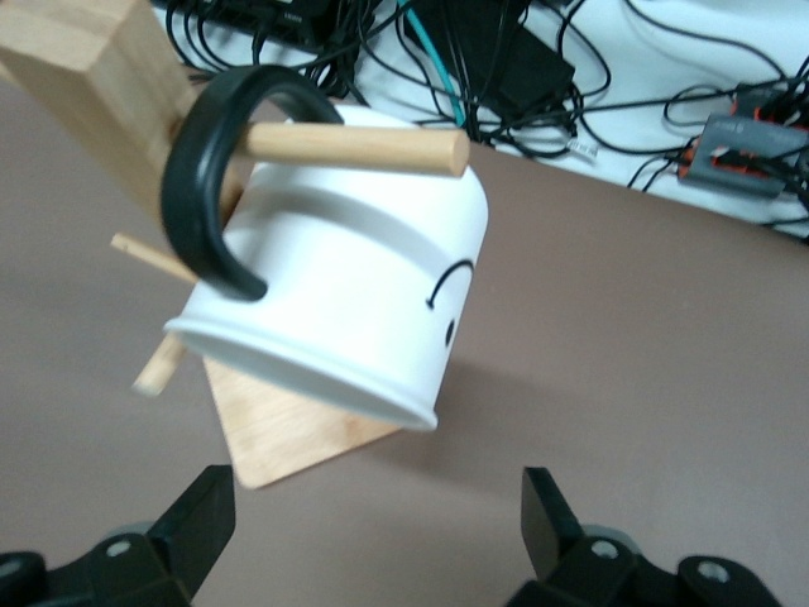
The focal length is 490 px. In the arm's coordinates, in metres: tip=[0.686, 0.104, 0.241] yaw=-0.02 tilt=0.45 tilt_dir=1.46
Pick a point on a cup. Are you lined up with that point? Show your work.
Cup: at (341, 291)
Spot straight below the gripper: (385, 493)
Offset right in the picture ~ -0.008 m
Offset up in the picture ~ 0.053 m
Picture right, in the arm's axes = (cos(yaw), sin(yaw)) = (cos(-0.02), sin(-0.02)) = (1.000, -0.020)
Picture up, in the arm's axes = (-sin(yaw), cos(yaw)) = (0.020, 1.000)
Move = offset right * picture right + offset up * picture up = -0.008 * (1.000, -0.020) + 0.053 * (0.020, 1.000) = (-0.007, 0.053) m
Target = tip + move = (0.686, 0.104) + (-0.007, 0.053) = (0.679, 0.157) m
Length of the move = sqrt((-0.007)**2 + 0.053**2) = 0.053 m
Lined up (within 0.02 m)? 0.053 >= 0.02, so no
